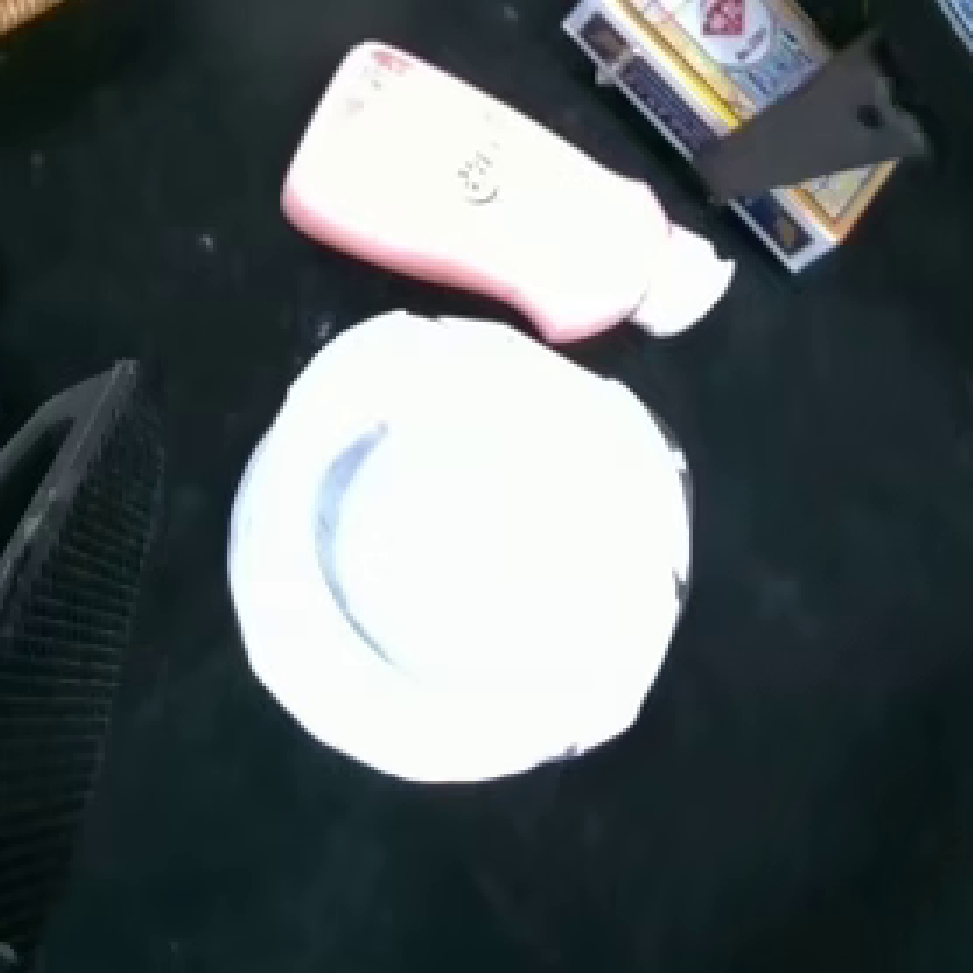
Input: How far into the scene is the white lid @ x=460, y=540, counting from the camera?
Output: 24.3 cm
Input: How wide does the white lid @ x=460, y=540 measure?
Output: 9.8 cm
